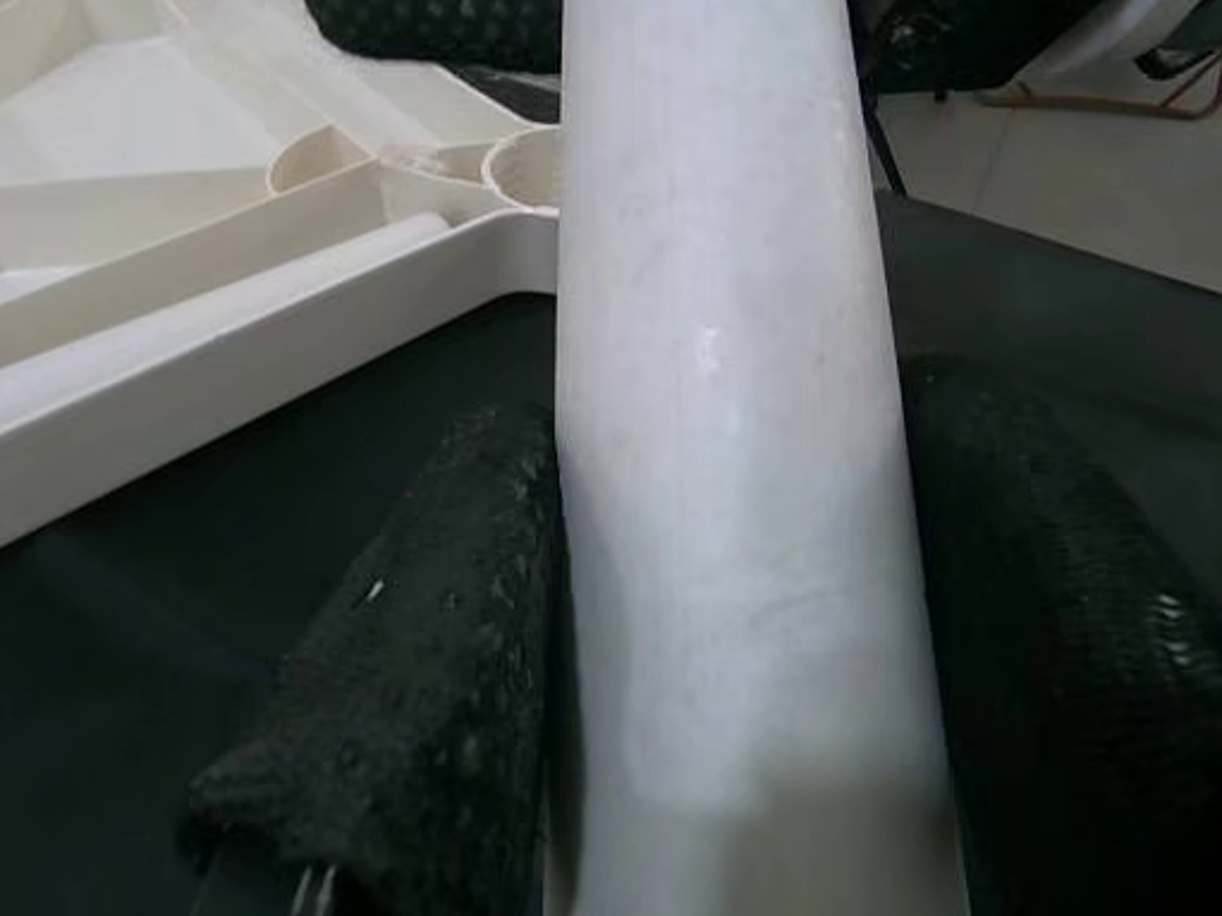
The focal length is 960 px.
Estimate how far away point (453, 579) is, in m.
0.065
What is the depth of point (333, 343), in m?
0.269
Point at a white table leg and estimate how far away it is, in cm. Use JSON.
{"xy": [721, 393], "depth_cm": 8.1}
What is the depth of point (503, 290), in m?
0.302
